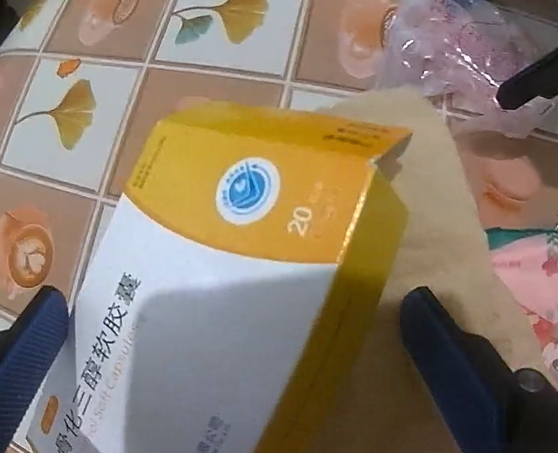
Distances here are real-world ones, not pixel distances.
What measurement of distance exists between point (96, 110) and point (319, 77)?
0.493 ft

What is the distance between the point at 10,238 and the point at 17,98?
110 millimetres

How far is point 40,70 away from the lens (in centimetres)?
26.1

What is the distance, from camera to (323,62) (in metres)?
0.24

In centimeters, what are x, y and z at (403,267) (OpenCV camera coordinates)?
(3.7, 1.2, 11.7)

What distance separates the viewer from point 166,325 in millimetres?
93

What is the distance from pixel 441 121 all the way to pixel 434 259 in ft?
0.17

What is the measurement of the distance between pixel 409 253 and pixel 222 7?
0.743 feet

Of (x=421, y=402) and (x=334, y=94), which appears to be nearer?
(x=421, y=402)

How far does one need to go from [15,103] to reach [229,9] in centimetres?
17.9

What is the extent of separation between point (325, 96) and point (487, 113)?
10.3cm

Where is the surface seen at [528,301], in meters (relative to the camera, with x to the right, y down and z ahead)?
(0.106, 0.034, 0.150)

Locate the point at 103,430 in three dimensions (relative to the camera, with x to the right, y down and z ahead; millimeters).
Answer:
(-45, 57, 94)

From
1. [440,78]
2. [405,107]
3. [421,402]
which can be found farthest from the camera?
[440,78]

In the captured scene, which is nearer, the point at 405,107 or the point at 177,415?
the point at 177,415

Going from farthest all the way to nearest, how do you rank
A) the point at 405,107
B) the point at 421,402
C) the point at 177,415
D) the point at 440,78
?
the point at 440,78, the point at 405,107, the point at 421,402, the point at 177,415

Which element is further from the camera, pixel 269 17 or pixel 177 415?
pixel 269 17

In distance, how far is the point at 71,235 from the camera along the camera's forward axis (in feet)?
0.78

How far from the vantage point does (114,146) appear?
0.806 ft

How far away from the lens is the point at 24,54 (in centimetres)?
26.6

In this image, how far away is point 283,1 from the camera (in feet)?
0.83

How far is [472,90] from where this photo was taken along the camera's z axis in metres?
0.23

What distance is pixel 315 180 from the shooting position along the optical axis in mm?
86
